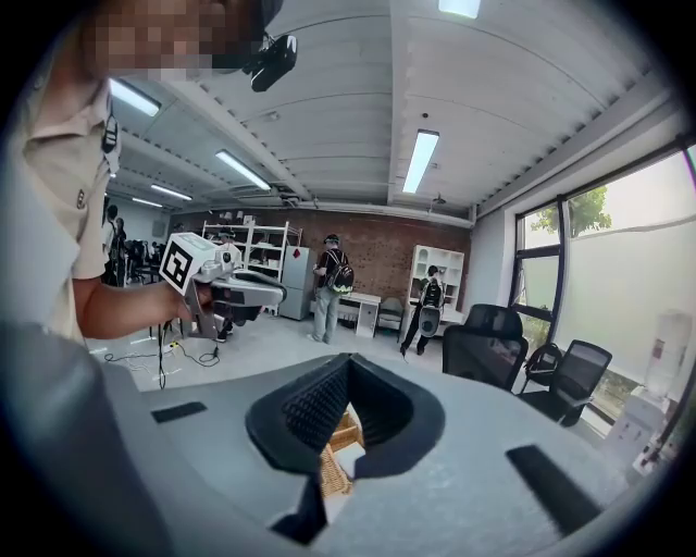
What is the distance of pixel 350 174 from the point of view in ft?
8.750

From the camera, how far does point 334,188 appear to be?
332.3 cm

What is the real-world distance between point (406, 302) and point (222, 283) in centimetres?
326.9

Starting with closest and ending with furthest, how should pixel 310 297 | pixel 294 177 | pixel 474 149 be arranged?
pixel 474 149 < pixel 294 177 < pixel 310 297

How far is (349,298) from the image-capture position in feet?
10.238

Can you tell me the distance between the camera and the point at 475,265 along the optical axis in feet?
9.250

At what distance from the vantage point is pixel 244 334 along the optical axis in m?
2.265

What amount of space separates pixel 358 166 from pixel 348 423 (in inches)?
117.50

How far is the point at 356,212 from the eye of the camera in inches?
136.40

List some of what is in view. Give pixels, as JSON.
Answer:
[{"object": "box", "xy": [332, 458]}]

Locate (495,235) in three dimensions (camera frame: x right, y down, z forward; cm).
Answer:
(252.7, -68.0, 224.8)

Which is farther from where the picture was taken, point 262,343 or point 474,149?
point 262,343

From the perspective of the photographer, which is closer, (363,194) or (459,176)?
(459,176)

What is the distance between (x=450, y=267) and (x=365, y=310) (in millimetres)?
1904

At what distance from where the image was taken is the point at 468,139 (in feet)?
4.211

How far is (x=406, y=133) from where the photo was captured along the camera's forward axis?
58.48 inches

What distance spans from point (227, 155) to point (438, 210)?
13.317 feet

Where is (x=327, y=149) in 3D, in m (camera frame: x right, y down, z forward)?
(-0.302, -1.806, 2.027)
